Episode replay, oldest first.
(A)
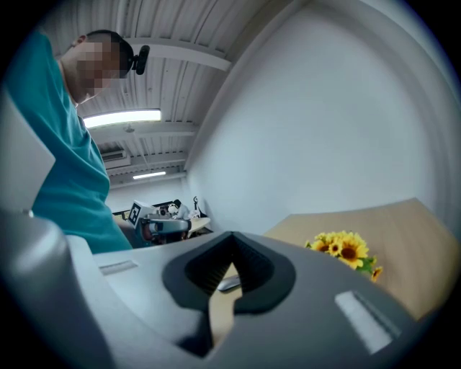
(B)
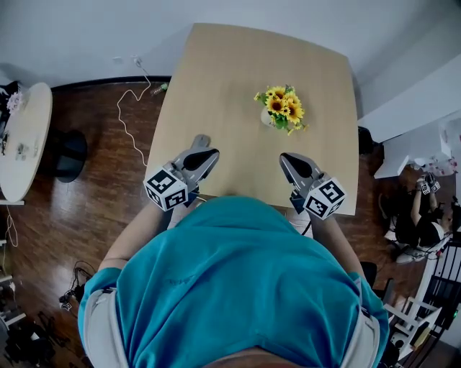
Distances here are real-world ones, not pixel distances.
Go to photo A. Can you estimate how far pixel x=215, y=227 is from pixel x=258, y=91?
2.94 m

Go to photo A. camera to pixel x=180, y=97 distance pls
1.62 m

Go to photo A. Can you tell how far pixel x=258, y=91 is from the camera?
0.96 m

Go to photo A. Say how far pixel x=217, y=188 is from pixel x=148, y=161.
2.89 m

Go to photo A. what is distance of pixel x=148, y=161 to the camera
3.18 m

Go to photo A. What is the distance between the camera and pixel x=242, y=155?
1.40 m

